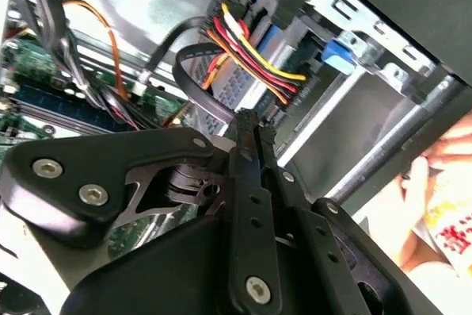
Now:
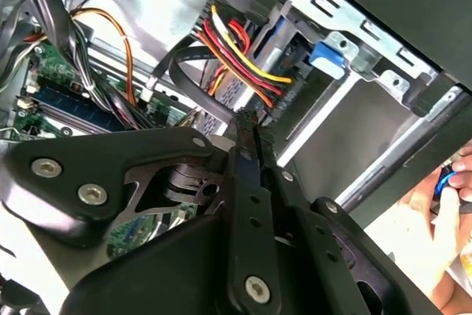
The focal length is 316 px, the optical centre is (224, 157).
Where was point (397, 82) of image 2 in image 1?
[397, 73]
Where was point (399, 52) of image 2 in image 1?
[404, 48]
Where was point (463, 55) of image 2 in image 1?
[459, 49]
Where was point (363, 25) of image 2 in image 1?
[376, 25]
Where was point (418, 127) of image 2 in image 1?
[414, 113]
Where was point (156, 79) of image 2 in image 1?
[149, 73]
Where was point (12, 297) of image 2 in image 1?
[11, 304]
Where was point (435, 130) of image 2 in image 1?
[430, 115]
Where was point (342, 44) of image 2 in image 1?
[353, 42]
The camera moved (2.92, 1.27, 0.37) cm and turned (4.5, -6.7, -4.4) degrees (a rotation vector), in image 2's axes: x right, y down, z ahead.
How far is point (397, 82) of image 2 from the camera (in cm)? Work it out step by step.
Match in image 1: (397, 73)
Lens distortion: small
With the camera's turn undone = (397, 73) rotated by (-4.5, 6.7, 4.4) degrees = (451, 109)
Shift in x = 451 - 397 = 54 px
Pixels from centre = 451 - 224 = 227 px
Depth = (focal length · move right - pixels from centre · move ahead) / shift = (316 · 2.92 - 227 · 0.37) / 54 = (922.72 - 83.99) / 54 = 838.73 / 54 = 15.5 cm
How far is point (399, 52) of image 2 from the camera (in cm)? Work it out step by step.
Match in image 1: (404, 48)
Lens distortion: small
With the camera's turn undone = (404, 48) rotated by (-4.5, 6.7, 4.4) degrees = (459, 84)
Shift in x = 459 - 399 = 60 px
Pixels from centre = 459 - 224 = 235 px
Depth = (focal length · move right - pixels from centre · move ahead) / shift = (316 · 2.92 - 235 · 0.37) / 60 = (922.72 - 86.95) / 60 = 835.77 / 60 = 13.9 cm
